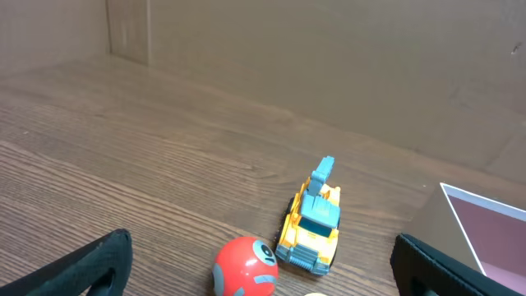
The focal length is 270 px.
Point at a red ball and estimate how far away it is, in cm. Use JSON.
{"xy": [245, 265], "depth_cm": 21.3}
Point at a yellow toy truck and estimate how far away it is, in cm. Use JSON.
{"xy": [311, 222], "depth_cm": 26.5}
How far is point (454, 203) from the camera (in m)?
0.31
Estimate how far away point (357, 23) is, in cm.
51.1
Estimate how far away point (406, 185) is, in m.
0.48
